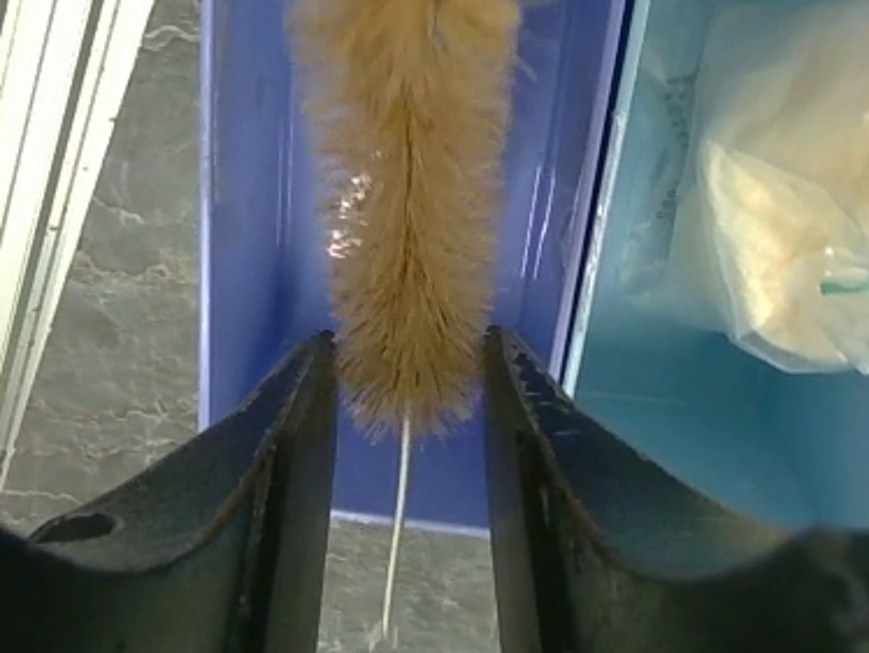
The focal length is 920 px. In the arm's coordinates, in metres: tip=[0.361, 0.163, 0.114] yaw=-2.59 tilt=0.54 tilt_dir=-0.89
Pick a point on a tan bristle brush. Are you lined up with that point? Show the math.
Tan bristle brush: pixel (403, 266)
Where the gripper would land: (409, 347)
Offset right in the picture ~ 0.001 m
Offset up in the picture ~ 0.019 m
Picture right, in the arm's axes = (cos(yaw), sin(yaw)) = (cos(-2.59), sin(-2.59)) = (-0.852, -0.524)
Picture up, in the arm's axes = (-sin(yaw), cos(yaw)) = (0.524, -0.852)
Move = offset right * picture right + offset up * picture up = 0.001 * (-0.852, -0.524) + 0.019 * (0.524, -0.852) = (0.009, -0.017) m
Goal = tip + move = (0.361, 0.163) + (0.009, -0.017) = (0.370, 0.146) m
Distance to move = sqrt(0.009**2 + (-0.017)**2) = 0.019 m
Lined up (within 0.02 m)? 0.019 < 0.02, so yes
